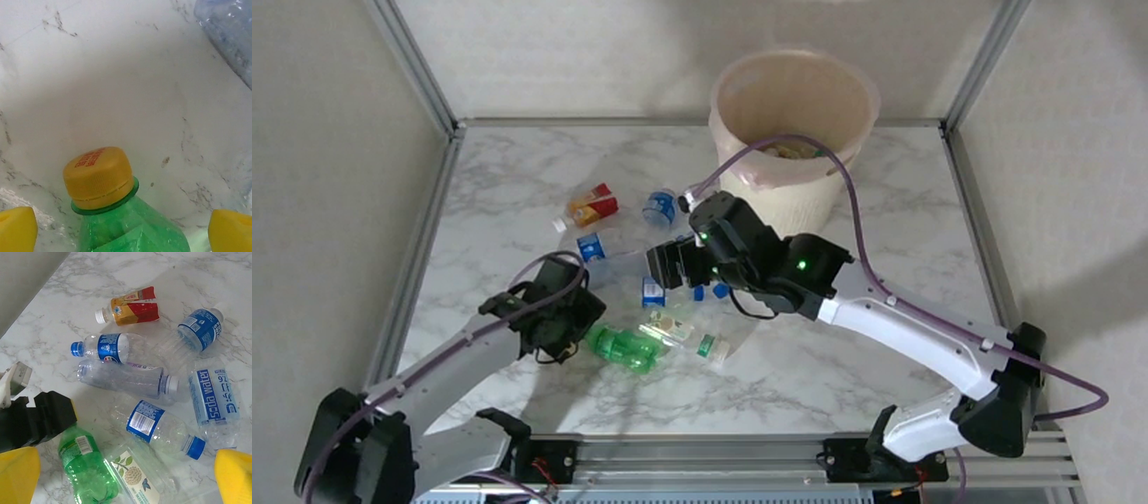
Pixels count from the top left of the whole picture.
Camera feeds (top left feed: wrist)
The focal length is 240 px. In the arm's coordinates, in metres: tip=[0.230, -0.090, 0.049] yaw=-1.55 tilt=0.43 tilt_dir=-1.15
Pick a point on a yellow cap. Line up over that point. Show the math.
Yellow cap: pixel (100, 179)
Spot straight below the gripper: (117, 211)
Error right in the image ~ -0.006 m
Error up in the image ~ 0.015 m
Image right, in the arm's axes = (cos(yaw), sin(yaw)) = (cos(-1.55), sin(-1.55)) = (0.021, -1.000)
Image up, in the arm's axes = (-sin(yaw), cos(yaw)) = (1.000, 0.021)
Move = error right * image right + error up * image up = -0.006 * (0.021, -1.000) + 0.015 * (1.000, 0.021) = (0.015, 0.006) m
Goal = tip + move = (0.230, -0.090) + (0.015, 0.006) = (0.245, -0.084) m
Length of the move = sqrt(0.015**2 + 0.006**2) = 0.016 m
Lined up already (within 0.02 m)? 0.016 < 0.02, so yes
